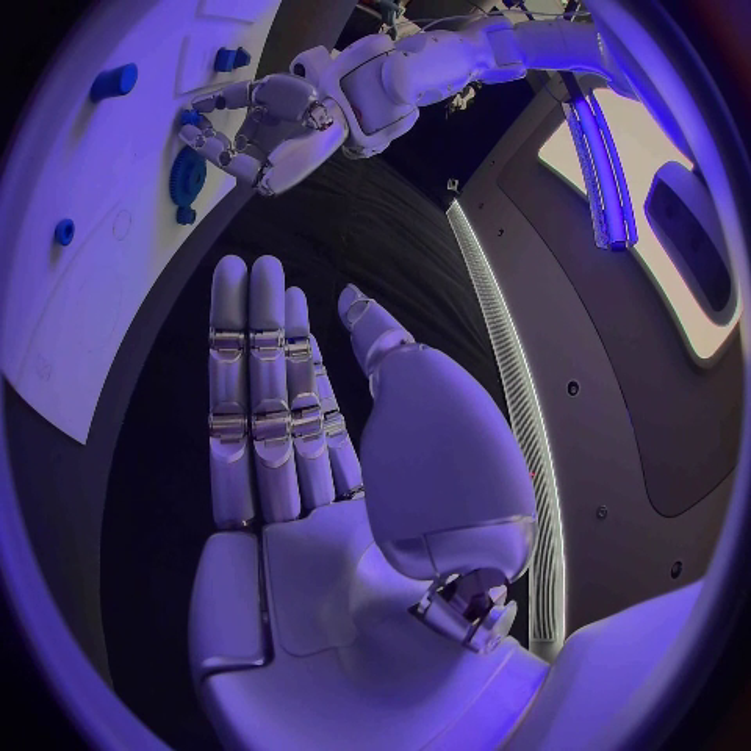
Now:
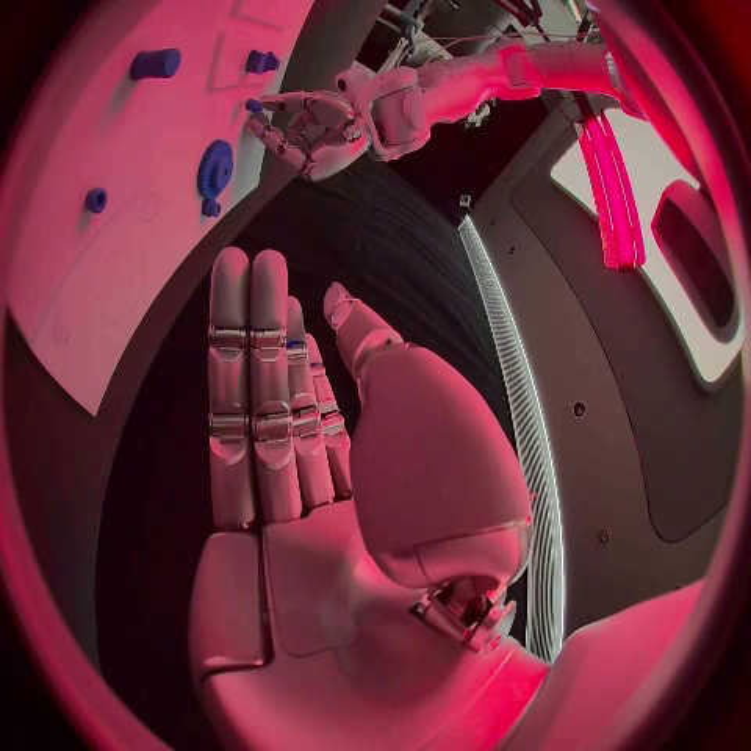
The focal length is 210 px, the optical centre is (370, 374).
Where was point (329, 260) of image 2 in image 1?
[315, 253]
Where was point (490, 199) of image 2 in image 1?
[477, 182]
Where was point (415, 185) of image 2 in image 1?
[401, 171]
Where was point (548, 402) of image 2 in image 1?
[542, 383]
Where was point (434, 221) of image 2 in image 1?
[421, 207]
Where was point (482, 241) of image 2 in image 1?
[471, 225]
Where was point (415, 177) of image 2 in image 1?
[401, 163]
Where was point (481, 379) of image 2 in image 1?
[473, 363]
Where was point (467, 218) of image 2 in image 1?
[454, 202]
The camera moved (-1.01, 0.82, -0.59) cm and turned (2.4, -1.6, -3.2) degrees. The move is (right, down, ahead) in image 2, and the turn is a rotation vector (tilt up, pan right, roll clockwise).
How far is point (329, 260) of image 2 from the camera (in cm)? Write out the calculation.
Same point in image 1: (315, 253)
Lens distortion: too large to triangulate
Estimated depth ≈ 91.3 cm
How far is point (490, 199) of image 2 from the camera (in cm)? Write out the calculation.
Same point in image 1: (477, 182)
Lens distortion: too large to triangulate
Estimated depth ≈ 213.5 cm
